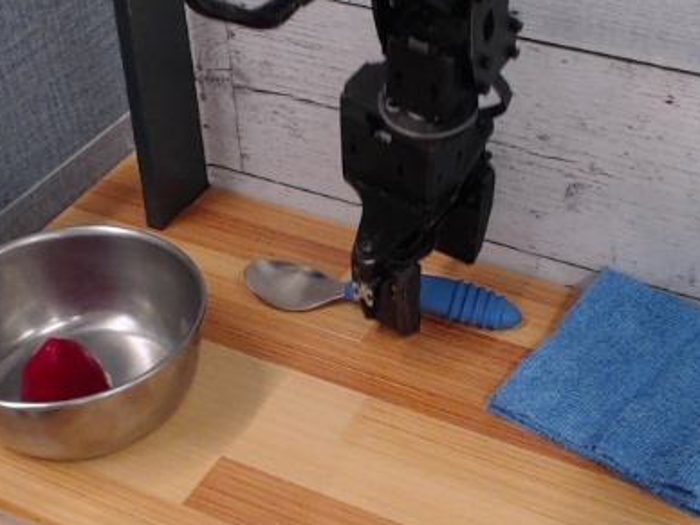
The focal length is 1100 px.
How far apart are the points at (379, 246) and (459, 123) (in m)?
0.059
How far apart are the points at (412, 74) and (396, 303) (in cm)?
10.1
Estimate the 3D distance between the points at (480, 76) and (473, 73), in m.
0.003
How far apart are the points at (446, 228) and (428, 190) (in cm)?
7.6
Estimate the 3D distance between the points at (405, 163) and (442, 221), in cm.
5.2
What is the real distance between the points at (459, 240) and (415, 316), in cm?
5.7
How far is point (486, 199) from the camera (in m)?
0.502
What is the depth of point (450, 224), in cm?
52.4
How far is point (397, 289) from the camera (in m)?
0.468
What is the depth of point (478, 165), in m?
0.498
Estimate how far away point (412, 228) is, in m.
0.458
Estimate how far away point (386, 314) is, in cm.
50.3
